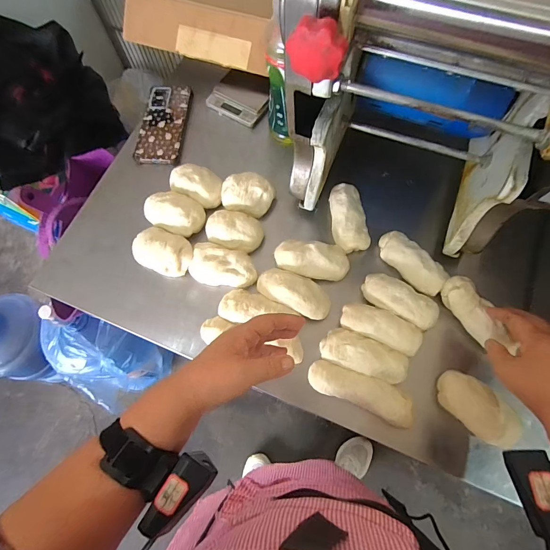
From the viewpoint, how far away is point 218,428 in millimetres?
1157

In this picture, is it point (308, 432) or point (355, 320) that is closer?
point (355, 320)

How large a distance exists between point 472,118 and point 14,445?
64.75 inches

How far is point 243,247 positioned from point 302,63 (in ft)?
0.934

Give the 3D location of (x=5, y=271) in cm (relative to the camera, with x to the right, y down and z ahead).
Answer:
(-111.0, -1.5, 143.7)

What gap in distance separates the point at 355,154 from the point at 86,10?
99.6cm

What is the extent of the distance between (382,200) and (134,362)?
2.806 feet

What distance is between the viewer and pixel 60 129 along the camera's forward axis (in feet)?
2.528

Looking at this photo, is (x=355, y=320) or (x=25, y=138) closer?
(x=355, y=320)

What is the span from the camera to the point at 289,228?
0.570m

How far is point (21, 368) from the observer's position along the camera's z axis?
1.004 m

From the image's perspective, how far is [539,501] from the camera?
0.305 metres

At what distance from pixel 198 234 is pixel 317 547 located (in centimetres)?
42.3

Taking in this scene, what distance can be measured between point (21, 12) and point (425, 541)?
1.290 meters

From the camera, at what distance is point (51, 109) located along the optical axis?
2.471 feet

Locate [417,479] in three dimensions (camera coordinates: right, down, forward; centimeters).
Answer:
(46.1, 66.3, 113.0)

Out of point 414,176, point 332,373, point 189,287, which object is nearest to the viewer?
point 332,373

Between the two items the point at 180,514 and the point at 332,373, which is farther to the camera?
the point at 332,373

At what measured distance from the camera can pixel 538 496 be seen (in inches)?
12.05

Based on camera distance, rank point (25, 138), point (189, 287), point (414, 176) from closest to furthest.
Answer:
point (189, 287) < point (414, 176) < point (25, 138)

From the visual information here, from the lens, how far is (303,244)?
1.674 ft

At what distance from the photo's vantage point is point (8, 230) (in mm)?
1542

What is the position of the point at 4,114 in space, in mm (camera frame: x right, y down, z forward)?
(-543, -322, 698)
